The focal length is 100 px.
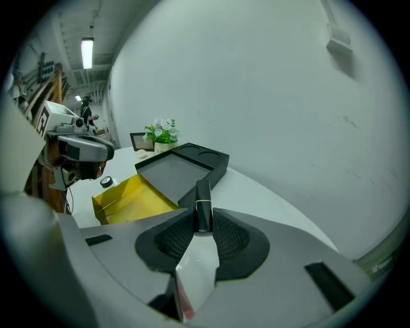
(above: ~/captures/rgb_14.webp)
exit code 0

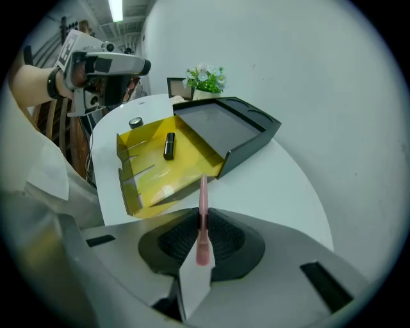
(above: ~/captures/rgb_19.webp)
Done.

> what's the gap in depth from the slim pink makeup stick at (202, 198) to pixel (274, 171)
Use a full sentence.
From the camera, pixel (274, 171) is more distant than the slim pink makeup stick at (202, 198) by 10.6 cm.
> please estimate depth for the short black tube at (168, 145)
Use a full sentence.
The depth of the short black tube at (168, 145) is 20.4 cm.
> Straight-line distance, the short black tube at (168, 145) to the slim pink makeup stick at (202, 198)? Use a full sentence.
The distance separating the short black tube at (168, 145) and the slim pink makeup stick at (202, 198) is roughly 14.0 cm.
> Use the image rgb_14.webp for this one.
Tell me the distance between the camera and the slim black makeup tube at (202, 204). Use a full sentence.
From where the picture was taken, the slim black makeup tube at (202, 204) is about 12.0 cm away.
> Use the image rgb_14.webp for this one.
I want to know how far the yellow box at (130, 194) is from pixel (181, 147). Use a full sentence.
A string stretched from the yellow box at (130, 194) to pixel (181, 147) would measure 25.3 cm.
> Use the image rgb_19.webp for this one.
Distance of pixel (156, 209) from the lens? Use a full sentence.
The photo places pixel (156, 209) at a depth of 12.6 cm.
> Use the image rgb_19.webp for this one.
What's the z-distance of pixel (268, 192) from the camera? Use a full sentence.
From the lens, pixel (268, 192) is about 18.9 cm away.
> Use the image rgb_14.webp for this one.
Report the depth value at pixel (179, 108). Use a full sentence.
Along the camera's viewing axis, pixel (179, 108) is 49.0 cm out.
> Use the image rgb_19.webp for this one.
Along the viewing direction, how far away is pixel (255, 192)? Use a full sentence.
The photo places pixel (255, 192) at a depth of 18.7 cm.
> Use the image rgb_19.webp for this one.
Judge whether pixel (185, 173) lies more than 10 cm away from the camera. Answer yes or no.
Yes
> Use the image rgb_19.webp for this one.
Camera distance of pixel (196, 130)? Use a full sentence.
The camera sees pixel (196, 130) at a depth of 18.7 cm.
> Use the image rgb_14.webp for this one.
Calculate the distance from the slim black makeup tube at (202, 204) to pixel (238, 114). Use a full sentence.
A string stretched from the slim black makeup tube at (202, 204) to pixel (238, 114) would measure 34.3 cm.
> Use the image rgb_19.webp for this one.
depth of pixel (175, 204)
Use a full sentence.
The distance from the camera to pixel (175, 204) is 15.9 cm.
